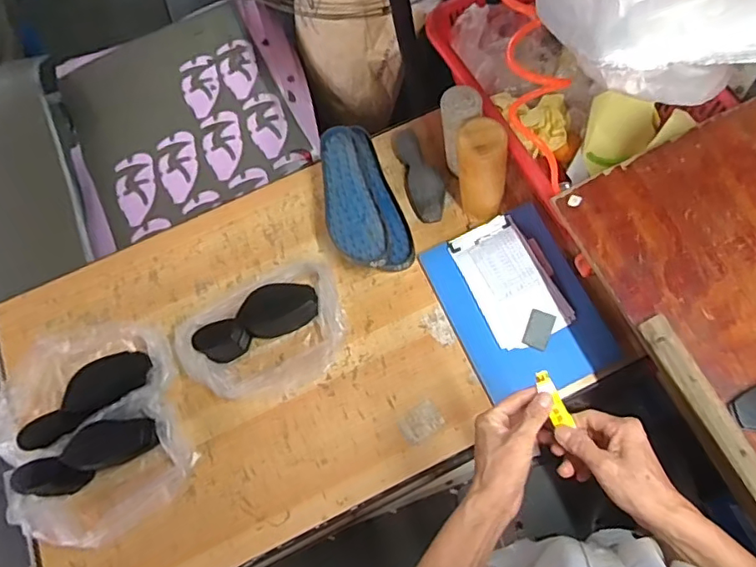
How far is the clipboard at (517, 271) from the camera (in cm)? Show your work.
Edge pixels: (482, 225), (569, 393)
Actual size ≈ 32.0 cm
Size in the image = √((569 - 482)² + (393 - 225)²) = 189 px
Focal length ≈ 550 px
Depth = focal length × actual size / size in the image = 550 × 32.0 / 189 = 93.1 cm
